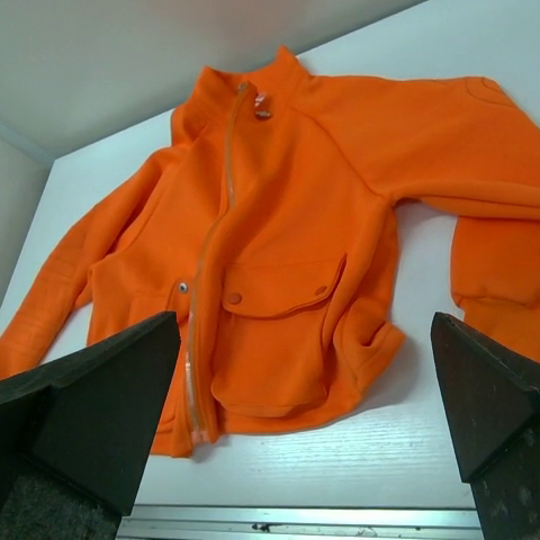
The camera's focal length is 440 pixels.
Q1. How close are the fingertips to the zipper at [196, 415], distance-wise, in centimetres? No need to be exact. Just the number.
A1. 39

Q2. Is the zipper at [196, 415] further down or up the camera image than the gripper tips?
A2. down

